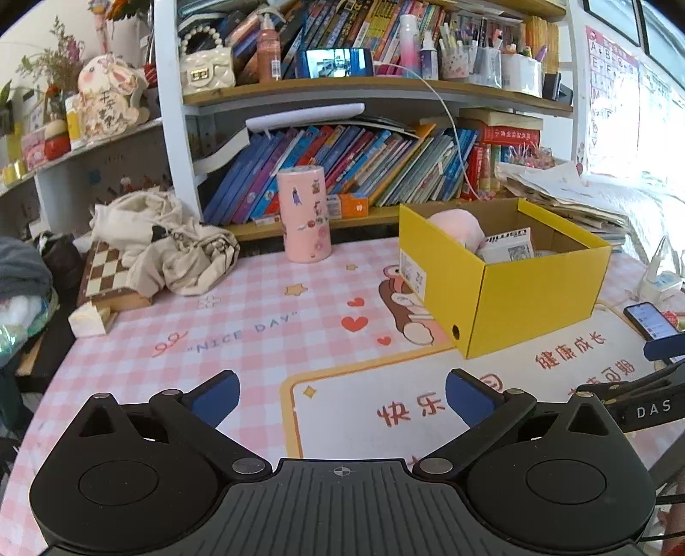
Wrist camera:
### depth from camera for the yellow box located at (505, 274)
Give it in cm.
28cm

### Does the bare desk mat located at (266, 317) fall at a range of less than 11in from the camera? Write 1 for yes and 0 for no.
0

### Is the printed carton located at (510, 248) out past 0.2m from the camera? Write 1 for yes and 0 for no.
1

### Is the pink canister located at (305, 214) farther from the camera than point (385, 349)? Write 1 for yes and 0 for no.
1

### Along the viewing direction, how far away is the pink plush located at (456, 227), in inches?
15in

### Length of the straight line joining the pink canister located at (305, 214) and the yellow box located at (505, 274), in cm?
34cm

